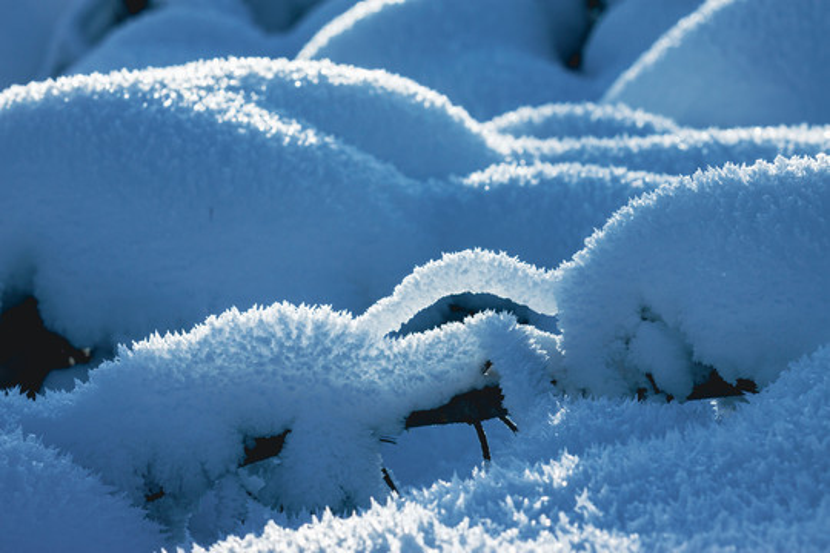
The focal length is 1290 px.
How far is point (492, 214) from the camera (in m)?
1.627
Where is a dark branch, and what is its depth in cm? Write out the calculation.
Pixel: (463, 409)
Edge pixels: (405, 423), (503, 400)
Apparent size = √((503 − 405)² + (423 − 400)²) = 101 px
True size ≈ 9.5 cm
Distance = focal length × true size / apparent size = 1290 × 9.5 / 101 = 121.3 cm
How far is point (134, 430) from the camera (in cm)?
116.9
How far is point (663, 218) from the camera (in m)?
1.196
